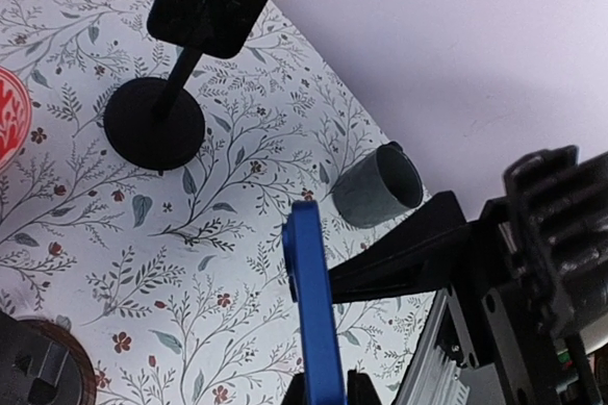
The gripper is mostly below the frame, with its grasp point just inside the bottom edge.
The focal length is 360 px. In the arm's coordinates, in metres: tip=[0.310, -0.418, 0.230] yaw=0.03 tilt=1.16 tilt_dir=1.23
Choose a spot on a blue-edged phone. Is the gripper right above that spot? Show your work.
Blue-edged phone: pixel (302, 232)
Spot straight below the gripper: (330, 387)
Gap right in the picture: about -0.023 m
Gap up in the picture: about 0.036 m
Picture right, in the arm's axes = (cos(yaw), sin(yaw)) = (cos(0.03), sin(0.03)) = (1.000, 0.030)
Picture up, in the arm's axes = (-sin(yaw), cos(yaw)) = (-0.030, 1.000)
Move = gap right * picture right + gap up * picture up = -0.023 * (1.000, 0.030) + 0.036 * (-0.030, 1.000) = (-0.024, 0.035) m
Target = tip + move = (0.310, -0.418) + (-0.024, 0.035) = (0.286, -0.383) m
Length of the move = sqrt((-0.024)^2 + 0.035^2) = 0.042 m
Lined up (within 0.02 m)? 0.042 >= 0.02, so no
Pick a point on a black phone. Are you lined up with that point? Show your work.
Black phone: pixel (209, 4)
Spot straight below the gripper: (330, 387)
Gap right in the picture: about -0.070 m
Gap up in the picture: about 0.209 m
Picture right, in the arm's axes = (cos(yaw), sin(yaw)) = (cos(0.03), sin(0.03)) = (1.000, 0.030)
Picture up, in the arm's axes = (-sin(yaw), cos(yaw)) = (-0.030, 1.000)
Move = gap right * picture right + gap up * picture up = -0.070 * (1.000, 0.030) + 0.209 * (-0.030, 1.000) = (-0.076, 0.207) m
Target = tip + move = (0.310, -0.418) + (-0.076, 0.207) = (0.234, -0.211) m
Length of the move = sqrt((-0.076)^2 + 0.207^2) = 0.221 m
Lined up (within 0.02 m)? 0.221 >= 0.02, so no
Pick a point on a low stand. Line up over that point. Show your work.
Low stand: pixel (153, 119)
Spot straight below the gripper: (330, 387)
Gap right in the picture: about -0.065 m
Gap up in the picture: about 0.244 m
Picture right, in the arm's axes = (cos(yaw), sin(yaw)) = (cos(0.03), sin(0.03)) = (1.000, 0.030)
Picture up, in the arm's axes = (-sin(yaw), cos(yaw)) = (-0.030, 1.000)
Move = gap right * picture right + gap up * picture up = -0.065 * (1.000, 0.030) + 0.244 * (-0.030, 1.000) = (-0.072, 0.242) m
Target = tip + move = (0.310, -0.418) + (-0.072, 0.242) = (0.238, -0.176) m
Length of the move = sqrt((-0.072)^2 + 0.242^2) = 0.252 m
Already lined up (within 0.02 m)? 0.252 >= 0.02, so no
